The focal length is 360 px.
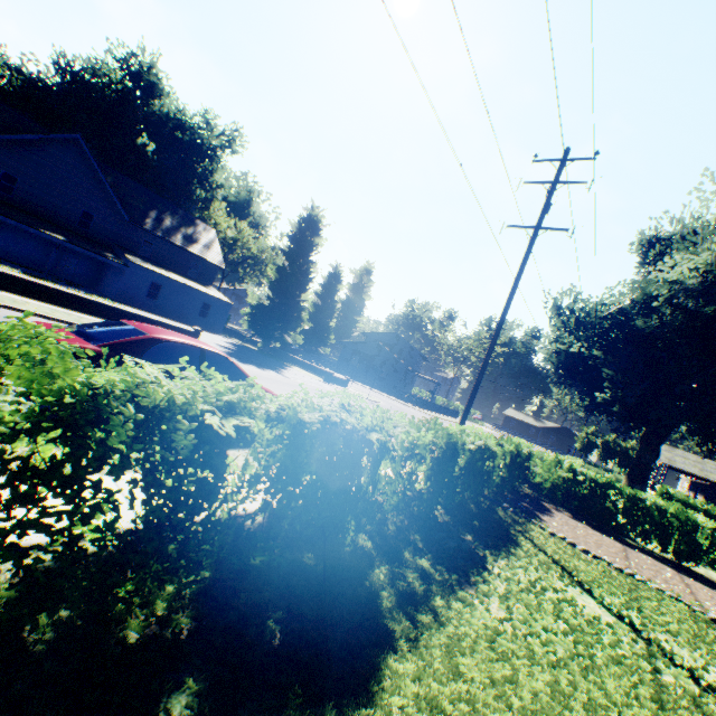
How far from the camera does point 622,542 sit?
12.4 m

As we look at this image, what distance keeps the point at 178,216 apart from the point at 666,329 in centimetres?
4471

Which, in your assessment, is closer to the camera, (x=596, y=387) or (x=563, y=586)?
(x=563, y=586)

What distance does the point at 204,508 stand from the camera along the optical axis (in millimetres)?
2895

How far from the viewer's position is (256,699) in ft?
7.64

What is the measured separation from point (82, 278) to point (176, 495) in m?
37.6

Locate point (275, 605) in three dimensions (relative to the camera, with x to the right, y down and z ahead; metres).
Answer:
(-0.76, 2.29, 3.30)

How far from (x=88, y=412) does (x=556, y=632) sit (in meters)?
5.93

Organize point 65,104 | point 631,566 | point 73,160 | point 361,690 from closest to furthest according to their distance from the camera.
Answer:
point 361,690
point 631,566
point 73,160
point 65,104

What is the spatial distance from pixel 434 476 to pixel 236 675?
4806 mm

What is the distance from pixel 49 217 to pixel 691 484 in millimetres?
78784

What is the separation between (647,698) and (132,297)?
35559mm

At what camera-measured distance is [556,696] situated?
346 cm

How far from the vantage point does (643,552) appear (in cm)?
1211

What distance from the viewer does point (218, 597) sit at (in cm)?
312

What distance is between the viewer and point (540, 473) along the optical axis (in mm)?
16016

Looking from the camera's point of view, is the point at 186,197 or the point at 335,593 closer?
the point at 335,593

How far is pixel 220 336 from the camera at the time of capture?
3519cm

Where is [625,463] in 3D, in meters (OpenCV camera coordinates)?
(42.17, 16.64, 56.34)

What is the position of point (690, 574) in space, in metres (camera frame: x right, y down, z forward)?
(10.71, 6.96, 11.52)

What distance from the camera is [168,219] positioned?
3731 centimetres

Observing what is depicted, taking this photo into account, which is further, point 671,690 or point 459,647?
point 671,690

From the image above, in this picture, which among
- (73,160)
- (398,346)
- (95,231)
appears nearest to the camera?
(73,160)
